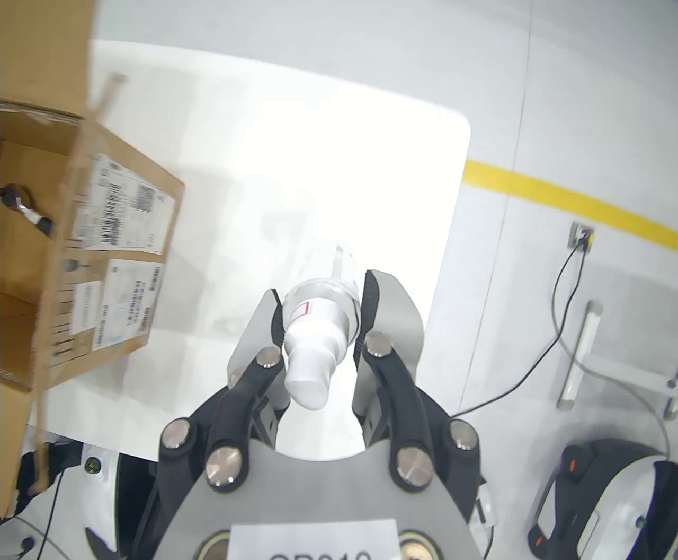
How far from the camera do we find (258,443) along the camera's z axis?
65 millimetres

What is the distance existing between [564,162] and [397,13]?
983mm

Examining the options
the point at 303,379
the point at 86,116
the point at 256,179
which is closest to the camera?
the point at 303,379

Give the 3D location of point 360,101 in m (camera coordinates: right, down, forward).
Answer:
(0.040, -0.258, 0.355)

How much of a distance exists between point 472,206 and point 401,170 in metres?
0.847

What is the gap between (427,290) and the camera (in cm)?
37.1

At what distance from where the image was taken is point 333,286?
110 millimetres

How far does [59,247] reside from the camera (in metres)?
0.187

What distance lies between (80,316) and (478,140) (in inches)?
52.44

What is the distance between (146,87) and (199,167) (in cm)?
14.3

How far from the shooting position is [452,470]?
0.199ft

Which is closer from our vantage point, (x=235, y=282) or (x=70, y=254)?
(x=70, y=254)

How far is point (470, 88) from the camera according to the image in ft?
3.381

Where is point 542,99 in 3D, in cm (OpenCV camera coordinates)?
(94.8, -82.3, 105.4)

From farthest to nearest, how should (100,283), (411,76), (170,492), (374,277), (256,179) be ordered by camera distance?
(411,76) → (256,179) → (100,283) → (374,277) → (170,492)

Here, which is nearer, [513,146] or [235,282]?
[235,282]

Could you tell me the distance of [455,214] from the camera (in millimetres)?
1035

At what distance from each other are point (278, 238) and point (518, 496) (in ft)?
4.738

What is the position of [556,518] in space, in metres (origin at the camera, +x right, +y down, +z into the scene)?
(0.850, 0.894, 0.874)

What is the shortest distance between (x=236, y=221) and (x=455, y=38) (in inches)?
53.51

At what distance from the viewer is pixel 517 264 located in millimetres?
1058

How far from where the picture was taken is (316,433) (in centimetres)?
37.2

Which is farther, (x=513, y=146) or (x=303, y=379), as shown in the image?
(x=513, y=146)
